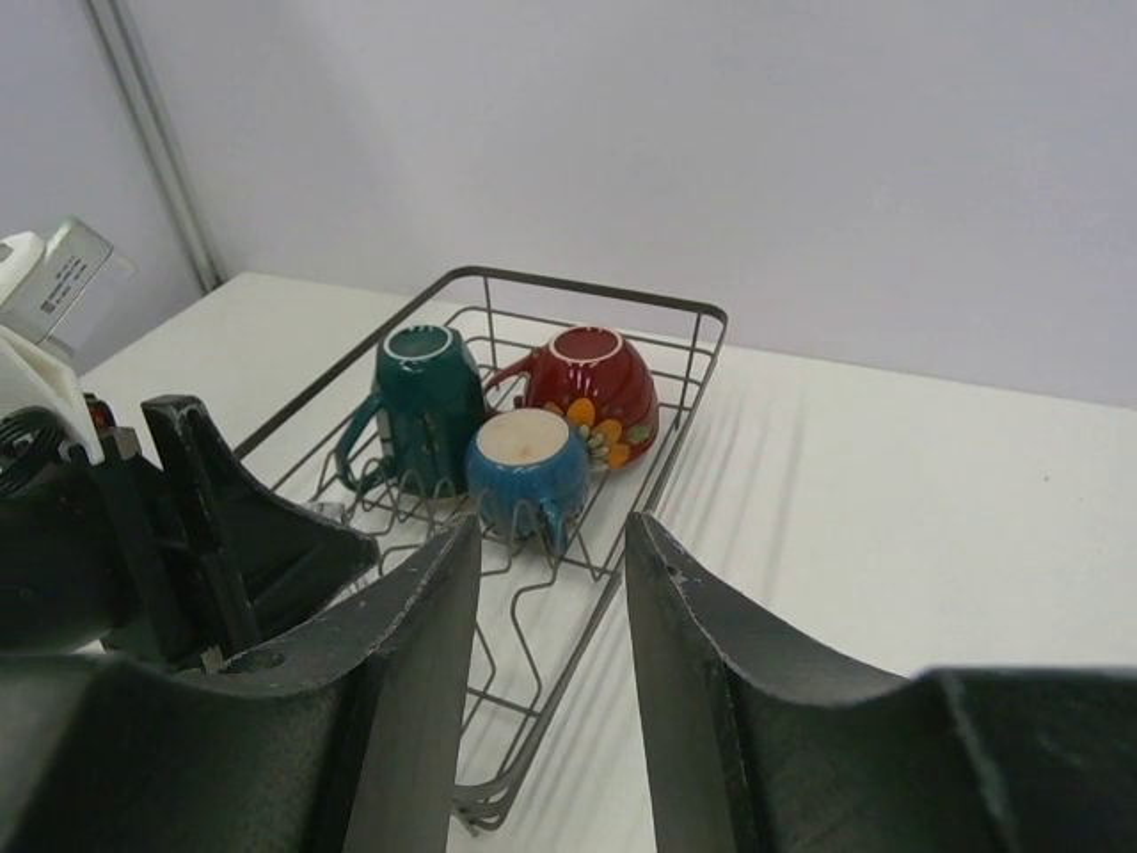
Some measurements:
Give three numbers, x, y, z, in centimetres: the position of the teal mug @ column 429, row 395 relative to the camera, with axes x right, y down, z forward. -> [-9.1, -2.4, 45.7]
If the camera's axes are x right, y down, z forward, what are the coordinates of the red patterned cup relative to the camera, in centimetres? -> [1.6, -3.9, 50.1]
